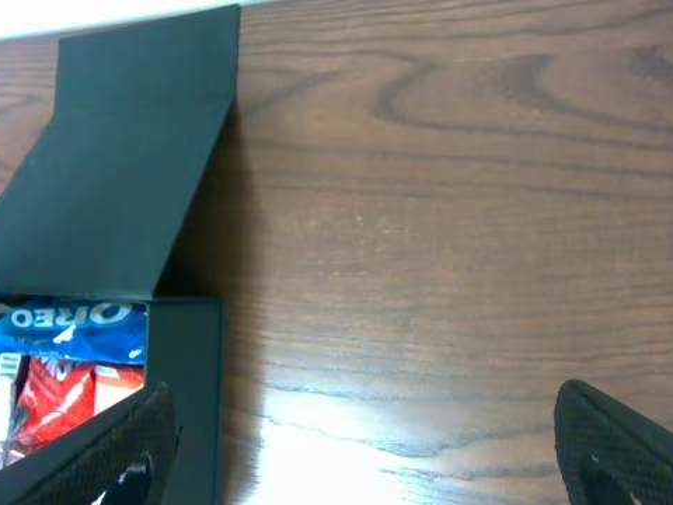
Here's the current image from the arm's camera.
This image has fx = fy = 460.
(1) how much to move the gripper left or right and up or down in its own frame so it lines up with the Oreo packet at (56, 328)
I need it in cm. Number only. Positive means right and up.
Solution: (-21.3, -11.0)
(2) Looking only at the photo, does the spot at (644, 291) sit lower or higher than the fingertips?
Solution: higher
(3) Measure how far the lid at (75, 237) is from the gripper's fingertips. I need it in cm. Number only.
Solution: 31.6
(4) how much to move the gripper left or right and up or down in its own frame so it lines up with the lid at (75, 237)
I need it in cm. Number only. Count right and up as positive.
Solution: (-20.9, -5.8)
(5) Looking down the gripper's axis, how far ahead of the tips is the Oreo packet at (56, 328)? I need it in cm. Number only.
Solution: 19.1
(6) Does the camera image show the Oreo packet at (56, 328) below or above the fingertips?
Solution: above
